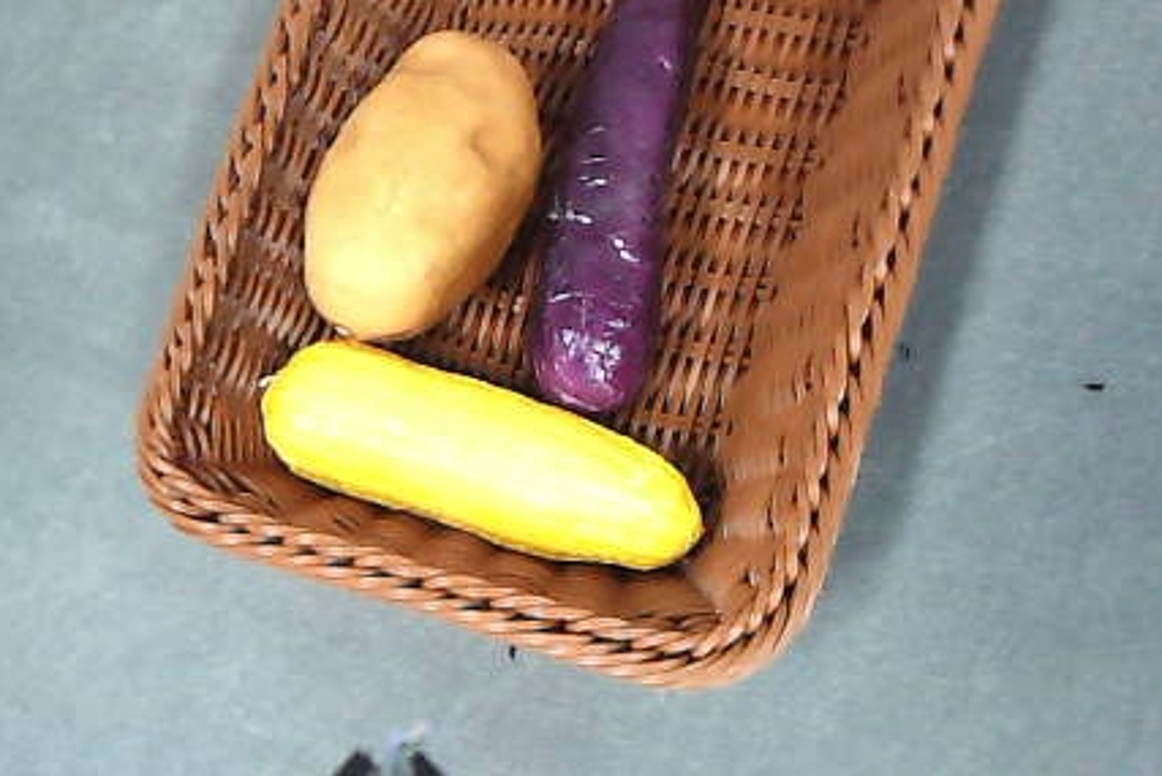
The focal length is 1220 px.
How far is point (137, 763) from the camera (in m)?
0.401
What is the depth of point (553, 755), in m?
0.374
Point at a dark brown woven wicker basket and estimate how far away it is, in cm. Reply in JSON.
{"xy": [850, 20], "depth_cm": 38.4}
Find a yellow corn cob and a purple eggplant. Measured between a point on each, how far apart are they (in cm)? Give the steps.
Yellow corn cob: at (385, 428), depth ≈ 34.5 cm
Purple eggplant: at (594, 314), depth ≈ 33.9 cm
Gap across the image ≈ 6.6 cm
Depth gap = 34.5 - 33.9 = 0.6 cm
Total distance = sqrt(gap across the image^2 + depth gap^2) = sqrt(6.6^2 + 0.6^2) = 6.6 cm
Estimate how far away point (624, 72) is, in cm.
35.2
